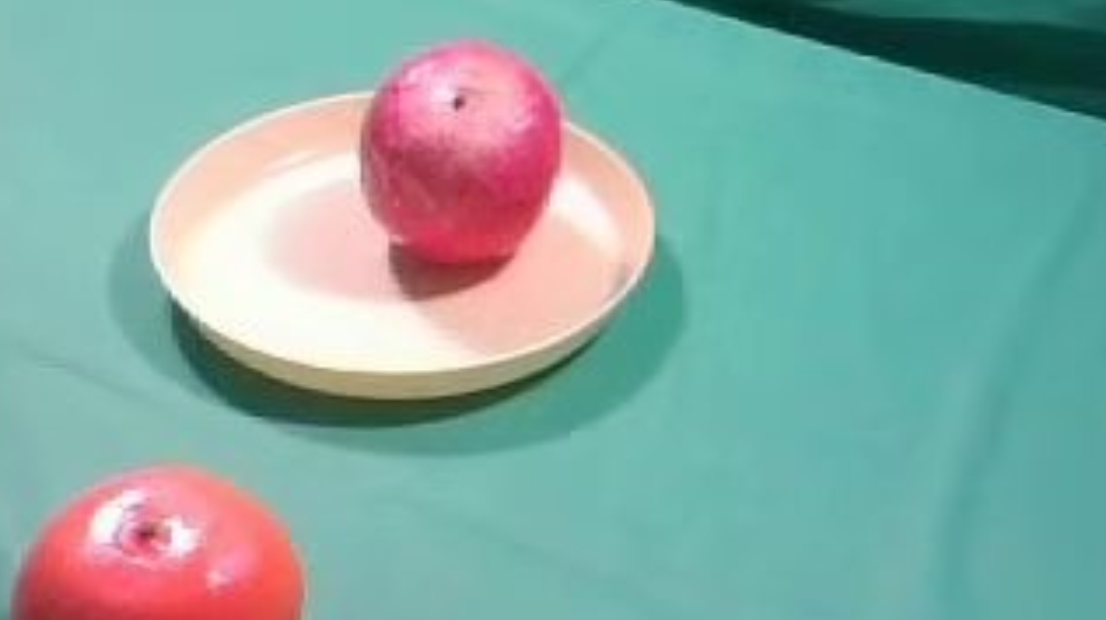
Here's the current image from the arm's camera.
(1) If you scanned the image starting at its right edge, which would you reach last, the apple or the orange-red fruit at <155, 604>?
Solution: the orange-red fruit
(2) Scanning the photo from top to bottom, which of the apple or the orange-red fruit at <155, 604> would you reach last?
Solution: the orange-red fruit
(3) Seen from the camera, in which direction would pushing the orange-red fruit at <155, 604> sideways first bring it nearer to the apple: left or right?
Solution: right
